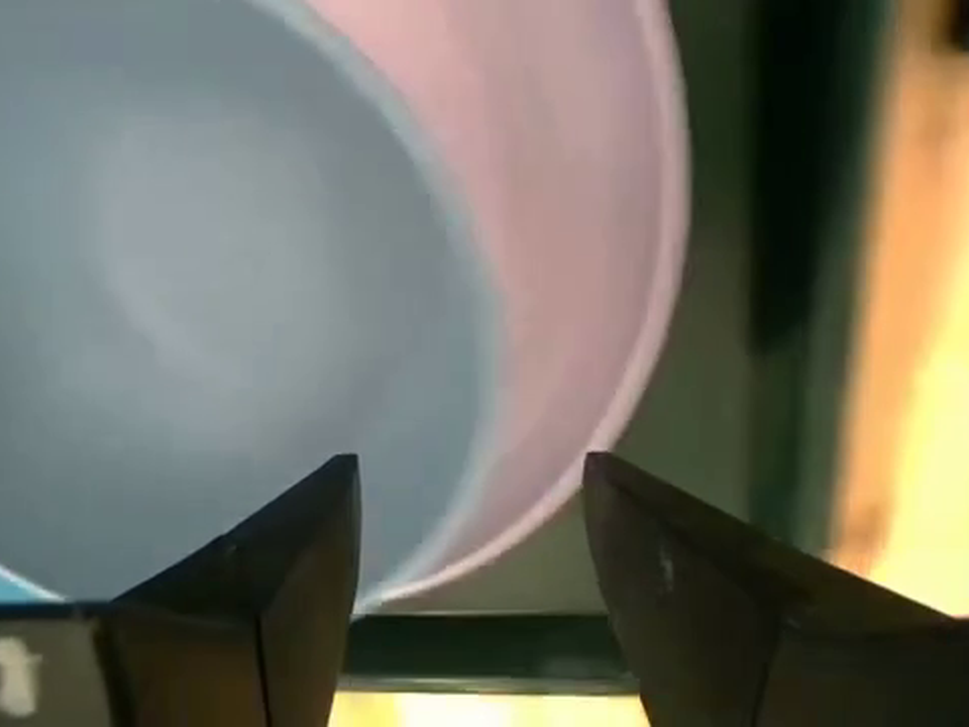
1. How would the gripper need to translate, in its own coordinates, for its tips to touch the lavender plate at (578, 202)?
right: 1.0 inches / up: 1.6 inches / forward: 2.3 inches
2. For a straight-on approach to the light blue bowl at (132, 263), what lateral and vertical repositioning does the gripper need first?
left: 3.8 inches / up: 0.7 inches
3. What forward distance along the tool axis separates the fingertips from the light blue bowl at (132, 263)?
3.8 inches
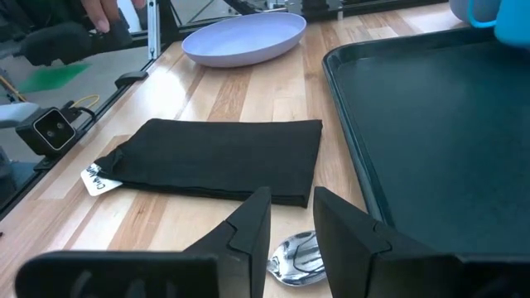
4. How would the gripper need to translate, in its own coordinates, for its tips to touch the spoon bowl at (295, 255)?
right: 0.4 inches / down: 3.3 inches / forward: 2.4 inches
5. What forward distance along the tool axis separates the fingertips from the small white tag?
6.1 inches
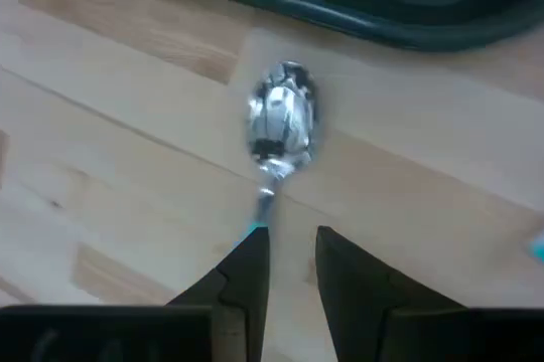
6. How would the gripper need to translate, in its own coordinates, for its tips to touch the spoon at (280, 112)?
left: 0.0 inches / up: 1.2 inches / forward: 2.8 inches
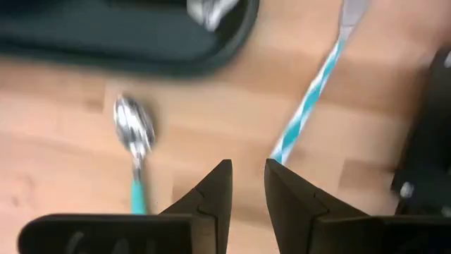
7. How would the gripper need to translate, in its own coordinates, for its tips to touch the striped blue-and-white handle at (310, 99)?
right: 2.6 inches / up: 0.3 inches / forward: 4.2 inches
